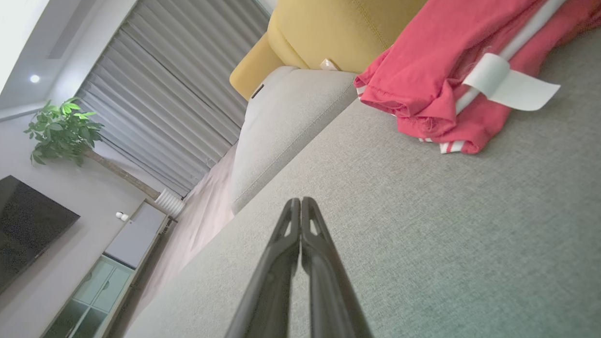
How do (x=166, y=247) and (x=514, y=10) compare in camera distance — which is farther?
(x=166, y=247)

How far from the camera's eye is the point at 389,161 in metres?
0.236

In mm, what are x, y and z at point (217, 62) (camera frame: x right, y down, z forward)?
(-1191, -1516, 3486)

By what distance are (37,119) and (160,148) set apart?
1434 millimetres

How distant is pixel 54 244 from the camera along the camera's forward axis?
6.754 feet

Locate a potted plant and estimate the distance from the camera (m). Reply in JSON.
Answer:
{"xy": [60, 128], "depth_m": 2.598}

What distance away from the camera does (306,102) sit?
2.387 feet

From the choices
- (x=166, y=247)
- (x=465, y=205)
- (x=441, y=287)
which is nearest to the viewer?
(x=441, y=287)

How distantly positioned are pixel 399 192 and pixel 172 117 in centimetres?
407.4

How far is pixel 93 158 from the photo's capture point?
2.980 m

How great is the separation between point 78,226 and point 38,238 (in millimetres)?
412

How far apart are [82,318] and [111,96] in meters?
3.010

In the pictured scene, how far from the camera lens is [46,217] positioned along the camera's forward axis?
2117mm

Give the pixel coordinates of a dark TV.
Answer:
[17,229]

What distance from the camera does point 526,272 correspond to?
0.116 m

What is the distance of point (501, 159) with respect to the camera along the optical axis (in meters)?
0.161

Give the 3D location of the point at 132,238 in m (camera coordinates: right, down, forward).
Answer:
(-1.745, 0.719, 2.378)

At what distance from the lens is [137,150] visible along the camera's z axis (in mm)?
3717
